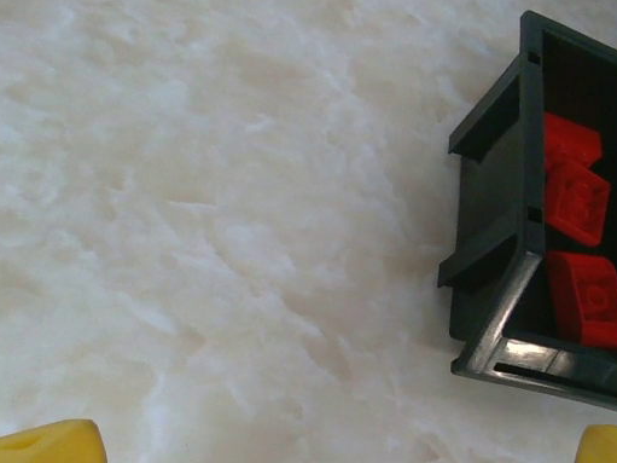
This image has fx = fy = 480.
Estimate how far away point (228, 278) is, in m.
0.227
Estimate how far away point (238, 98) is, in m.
0.267
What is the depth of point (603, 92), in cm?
26.5
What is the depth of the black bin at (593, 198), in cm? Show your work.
Real size ≈ 18.3 cm
Endpoints: (578, 398), (606, 46)
Apparent size = √((606 - 578)² + (398 - 46)²) = 353 px
Distance = focal length · real size / apparent size = 480 · 18.3 / 353 = 24.9 cm
